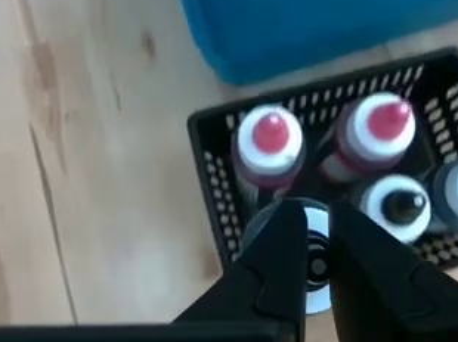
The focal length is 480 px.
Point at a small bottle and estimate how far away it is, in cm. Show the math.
Position in the image: (392, 199)
Opposite edges: (372, 183), (428, 227)
Size in pixels = sqrt((428 - 372)^2 + (227 - 183)^2) = 71 px
Physical size: about 2.8 cm
Depth = focal length * physical size / size in pixels = 480 * 2.8 / 71 = 18.9 cm
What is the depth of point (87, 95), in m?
0.302
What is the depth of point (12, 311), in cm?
27.3
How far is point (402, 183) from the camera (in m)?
0.200
